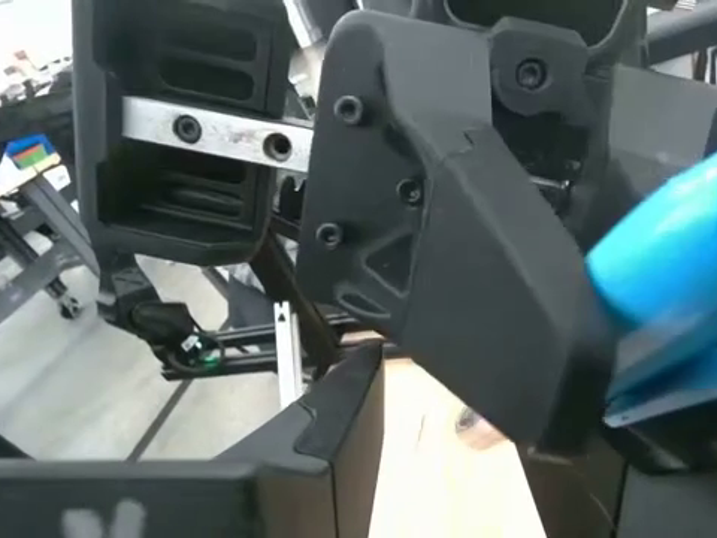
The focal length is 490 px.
**How long would a straight line from the spot at pixel column 38, row 48 to the spot at pixel column 489, row 153 be? Give it in cm.**
533.0 centimeters

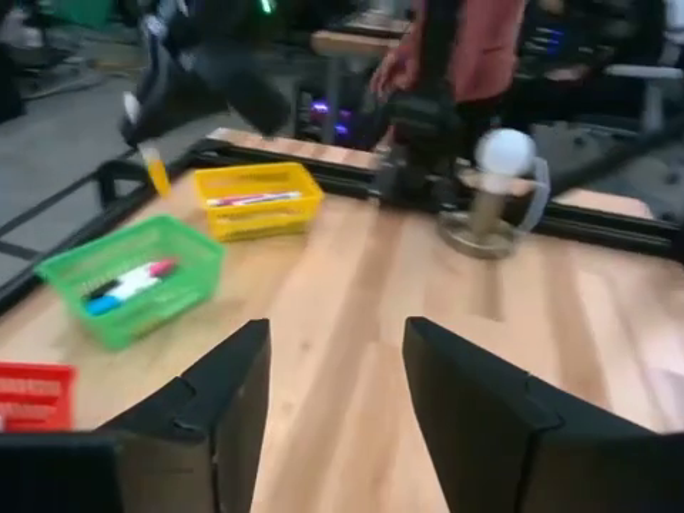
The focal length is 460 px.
**How long would a straight line from the spot at pixel column 529, row 480 to the spot at pixel column 614, row 468 be? Give it in cm.**
1.6 centimeters

